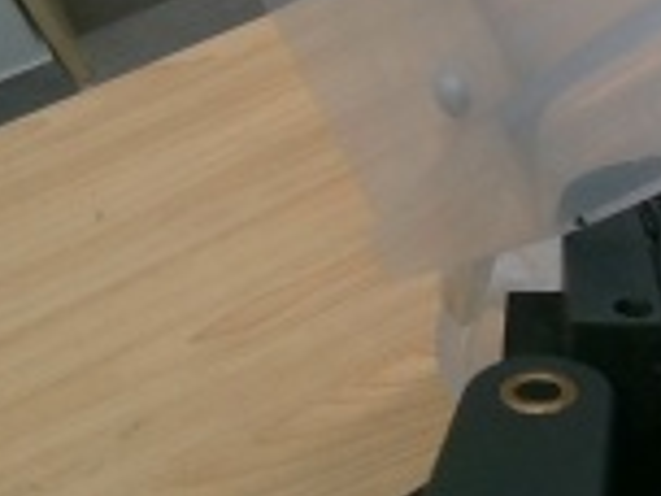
Which object lies further away from the lens, the spot at pixel [97, 106] or the spot at pixel [589, 197]?
A. the spot at pixel [589, 197]
B. the spot at pixel [97, 106]
B
How far does the camera sit from the spot at pixel [58, 258]?
A. 0.431m
B. 0.236m
A
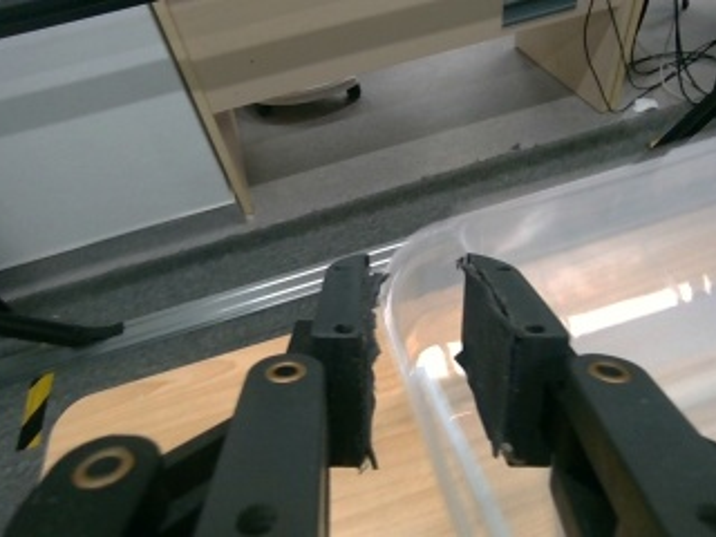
Which object lies further away from the lens, the spot at pixel [14, 300] or the spot at pixel [195, 354]?
A. the spot at pixel [14, 300]
B. the spot at pixel [195, 354]
A
How far does the camera sit from the spot at pixel [66, 133]?
A. 2.128m
B. 1.120m
C. 7.687m
D. 4.045m
B
